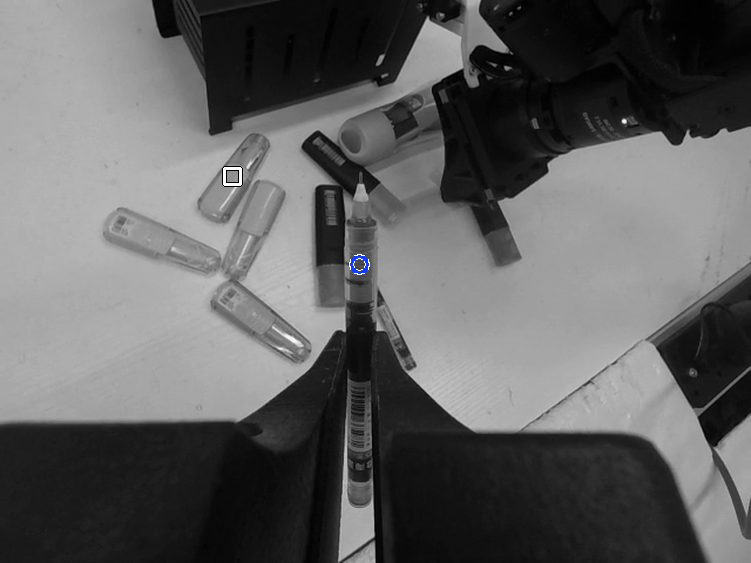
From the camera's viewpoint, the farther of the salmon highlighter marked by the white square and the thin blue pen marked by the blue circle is the salmon highlighter.
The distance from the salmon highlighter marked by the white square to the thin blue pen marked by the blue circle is 10.7 inches.
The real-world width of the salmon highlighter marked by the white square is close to 1.0 inches.
